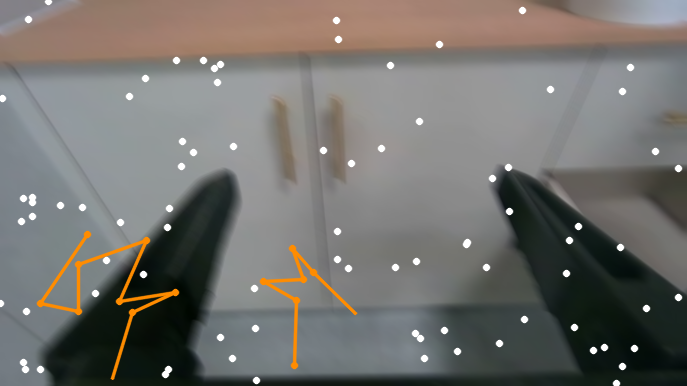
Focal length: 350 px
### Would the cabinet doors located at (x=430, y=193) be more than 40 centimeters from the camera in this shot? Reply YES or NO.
YES

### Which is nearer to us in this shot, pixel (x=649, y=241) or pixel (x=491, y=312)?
Of pixel (x=649, y=241) and pixel (x=491, y=312), nearest the camera position is pixel (x=649, y=241).

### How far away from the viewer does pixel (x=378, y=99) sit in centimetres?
From the viewpoint of this photo, pixel (x=378, y=99) is 50.4 centimeters away.

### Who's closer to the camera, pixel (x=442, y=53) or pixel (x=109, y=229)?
Looking at pixel (x=442, y=53) and pixel (x=109, y=229), what sits nearer the lens is pixel (x=442, y=53).

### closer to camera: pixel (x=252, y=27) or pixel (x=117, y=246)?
In the depth comparison of pixel (x=252, y=27) and pixel (x=117, y=246), the closer one is pixel (x=252, y=27).

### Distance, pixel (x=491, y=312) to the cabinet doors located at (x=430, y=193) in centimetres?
Taking depth into account, pixel (x=491, y=312) and the cabinet doors located at (x=430, y=193) are 55.1 centimeters apart.

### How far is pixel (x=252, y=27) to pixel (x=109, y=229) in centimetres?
In the real scene, pixel (x=252, y=27) and pixel (x=109, y=229) are separated by 49.5 centimeters, point to point.

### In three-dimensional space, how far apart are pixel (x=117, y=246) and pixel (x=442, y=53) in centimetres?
The straight-line distance between pixel (x=117, y=246) and pixel (x=442, y=53) is 71.6 centimeters.

